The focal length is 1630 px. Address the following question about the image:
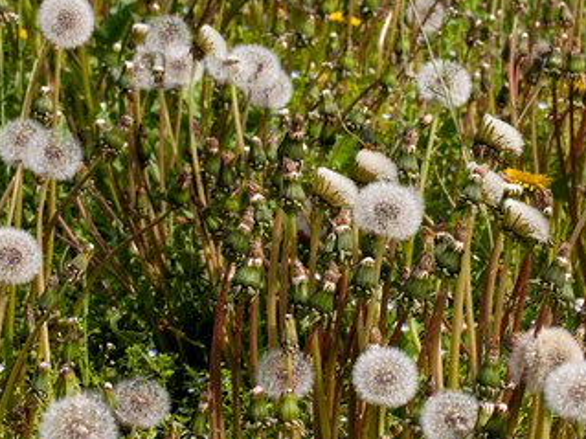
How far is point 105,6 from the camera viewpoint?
3776mm

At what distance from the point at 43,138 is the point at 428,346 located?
71cm

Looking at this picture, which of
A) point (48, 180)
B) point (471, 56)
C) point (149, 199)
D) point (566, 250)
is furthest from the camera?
point (471, 56)

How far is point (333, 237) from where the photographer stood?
2.11m

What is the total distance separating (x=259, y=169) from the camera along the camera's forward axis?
2.47 m

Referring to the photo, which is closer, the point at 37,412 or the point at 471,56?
the point at 37,412

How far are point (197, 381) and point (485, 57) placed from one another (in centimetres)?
140

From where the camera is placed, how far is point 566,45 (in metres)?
3.09

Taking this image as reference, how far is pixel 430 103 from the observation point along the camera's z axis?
340cm

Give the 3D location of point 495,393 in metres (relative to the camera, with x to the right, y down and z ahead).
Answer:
(0.23, 0.20, 1.88)

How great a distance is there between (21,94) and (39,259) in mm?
1402

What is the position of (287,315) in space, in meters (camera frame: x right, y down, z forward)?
(-0.01, 0.12, 2.05)

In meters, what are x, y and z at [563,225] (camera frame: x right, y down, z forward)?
(0.52, 0.01, 3.12)

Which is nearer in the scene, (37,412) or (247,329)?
(37,412)

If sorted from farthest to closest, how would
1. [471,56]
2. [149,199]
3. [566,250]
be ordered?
1. [471,56]
2. [149,199]
3. [566,250]

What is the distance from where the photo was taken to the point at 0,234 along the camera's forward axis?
7.07ft

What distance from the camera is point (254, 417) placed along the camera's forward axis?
6.24ft

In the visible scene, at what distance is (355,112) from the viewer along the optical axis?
3.22 m

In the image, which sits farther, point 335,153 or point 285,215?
point 335,153

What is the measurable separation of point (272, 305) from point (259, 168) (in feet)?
1.15

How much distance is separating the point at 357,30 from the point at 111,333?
58.6 inches

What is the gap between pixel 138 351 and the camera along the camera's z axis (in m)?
2.82

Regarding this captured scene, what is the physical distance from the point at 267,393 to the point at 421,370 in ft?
1.08
